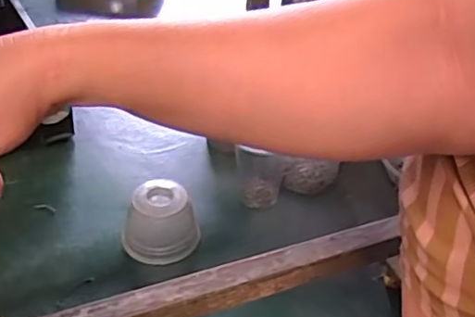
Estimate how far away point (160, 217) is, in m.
0.718
